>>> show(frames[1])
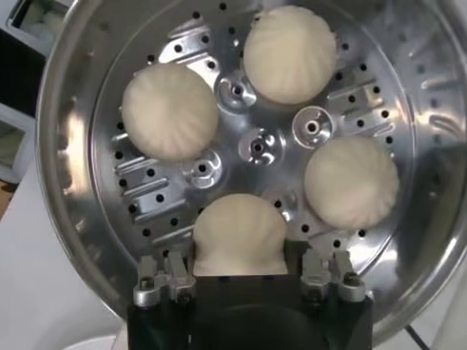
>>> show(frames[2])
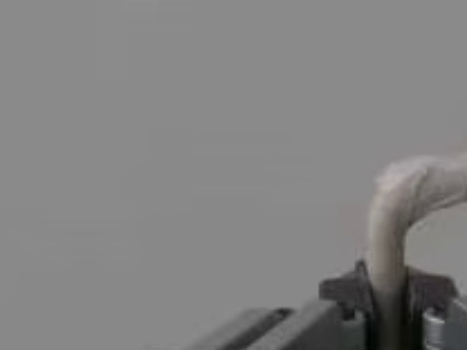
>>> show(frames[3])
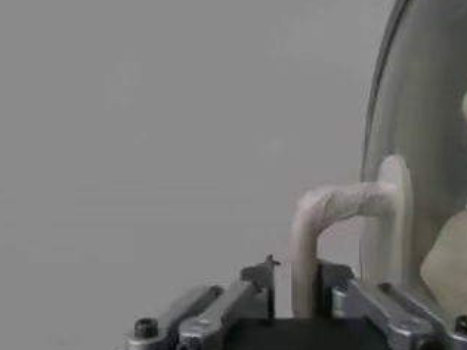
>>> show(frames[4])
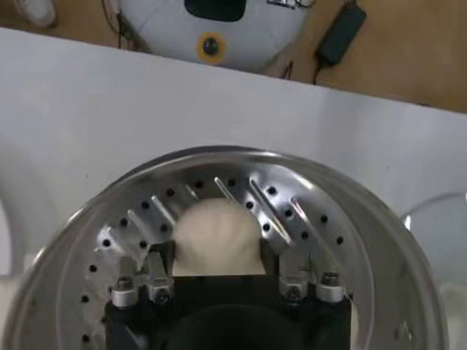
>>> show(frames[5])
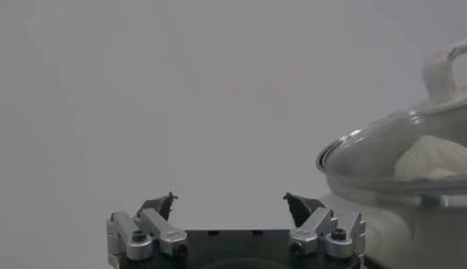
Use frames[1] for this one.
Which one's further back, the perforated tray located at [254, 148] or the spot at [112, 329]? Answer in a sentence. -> Comparing the spot at [112, 329] and the perforated tray located at [254, 148], the more distant object is the spot at [112, 329].
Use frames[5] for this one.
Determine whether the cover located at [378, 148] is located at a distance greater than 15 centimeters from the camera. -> yes
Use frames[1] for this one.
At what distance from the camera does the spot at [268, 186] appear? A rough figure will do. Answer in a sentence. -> The depth of the spot at [268, 186] is 26 centimeters.
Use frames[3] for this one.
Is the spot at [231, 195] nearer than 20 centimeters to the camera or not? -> no
